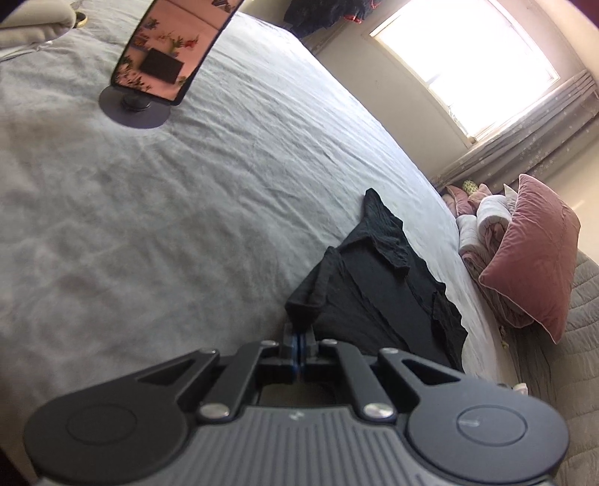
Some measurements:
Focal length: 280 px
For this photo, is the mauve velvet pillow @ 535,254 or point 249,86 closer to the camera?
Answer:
Point 249,86 is the nearer one.
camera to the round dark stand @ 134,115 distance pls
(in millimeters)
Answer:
The round dark stand @ 134,115 sits about 214 millimeters away.
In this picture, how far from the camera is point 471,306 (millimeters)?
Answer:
Looks like 679 millimeters.
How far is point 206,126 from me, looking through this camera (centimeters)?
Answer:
27.9 centimeters.
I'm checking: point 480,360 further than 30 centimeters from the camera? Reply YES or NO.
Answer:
YES.
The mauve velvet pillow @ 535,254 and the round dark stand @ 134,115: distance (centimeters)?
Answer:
They're about 109.7 centimeters apart.
